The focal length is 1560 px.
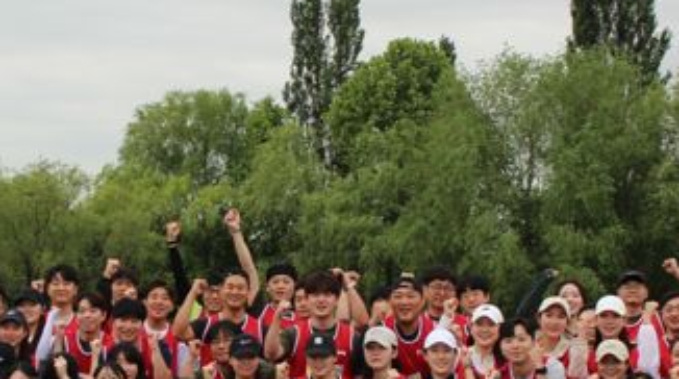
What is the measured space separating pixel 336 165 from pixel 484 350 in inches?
1950

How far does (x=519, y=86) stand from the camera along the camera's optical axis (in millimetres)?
45022

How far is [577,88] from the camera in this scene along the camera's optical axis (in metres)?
43.9

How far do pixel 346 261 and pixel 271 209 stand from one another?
5.91 meters

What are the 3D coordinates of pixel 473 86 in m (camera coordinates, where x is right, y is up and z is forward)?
(3.87, 2.99, 45.98)

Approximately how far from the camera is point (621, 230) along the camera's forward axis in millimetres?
41316

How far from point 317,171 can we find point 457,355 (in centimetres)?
4247

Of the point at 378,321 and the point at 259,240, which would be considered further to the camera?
the point at 259,240

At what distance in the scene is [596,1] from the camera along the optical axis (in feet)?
168

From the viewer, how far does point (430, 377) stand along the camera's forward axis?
34.4 feet

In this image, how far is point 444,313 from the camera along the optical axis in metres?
11.7

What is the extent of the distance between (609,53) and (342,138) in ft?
48.3

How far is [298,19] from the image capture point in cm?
6272

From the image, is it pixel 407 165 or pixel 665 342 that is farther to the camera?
pixel 407 165

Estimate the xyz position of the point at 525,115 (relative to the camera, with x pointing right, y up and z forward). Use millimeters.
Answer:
(5146, 2045, 44094)

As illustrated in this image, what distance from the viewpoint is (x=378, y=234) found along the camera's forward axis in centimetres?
4583

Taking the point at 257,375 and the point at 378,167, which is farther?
the point at 378,167

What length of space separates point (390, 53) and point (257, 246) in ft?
39.7

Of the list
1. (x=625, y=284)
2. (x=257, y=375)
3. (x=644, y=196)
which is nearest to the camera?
(x=257, y=375)

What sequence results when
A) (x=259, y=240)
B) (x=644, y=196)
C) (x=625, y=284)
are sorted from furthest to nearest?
1. (x=259, y=240)
2. (x=644, y=196)
3. (x=625, y=284)

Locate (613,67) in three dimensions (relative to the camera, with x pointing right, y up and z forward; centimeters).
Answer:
(764, 340, 4477)

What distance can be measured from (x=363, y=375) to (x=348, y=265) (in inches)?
1413

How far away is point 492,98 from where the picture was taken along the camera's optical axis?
45.4 metres
